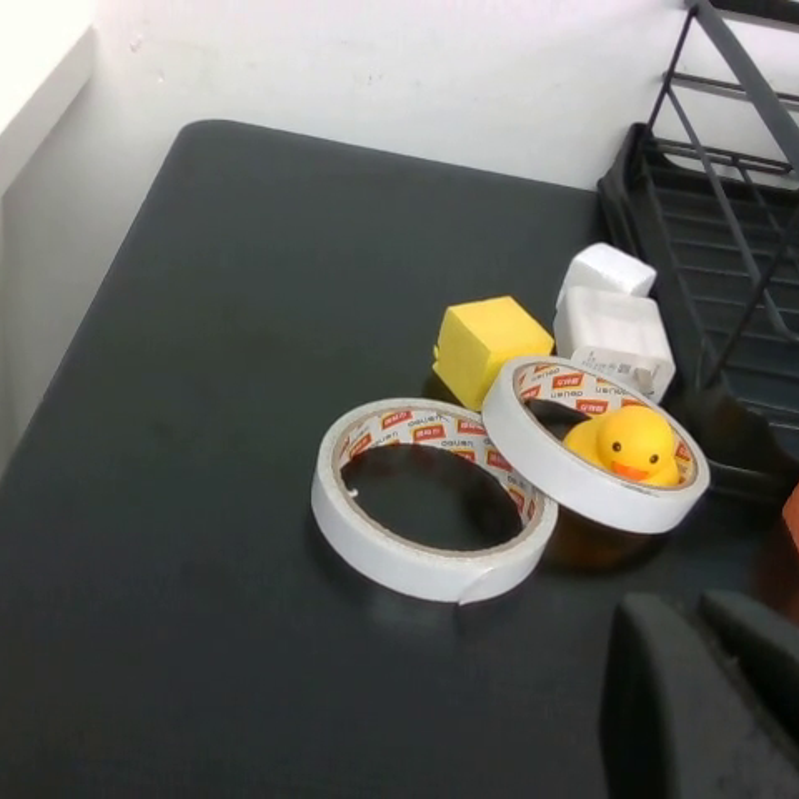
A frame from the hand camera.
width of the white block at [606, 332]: 62 millimetres.
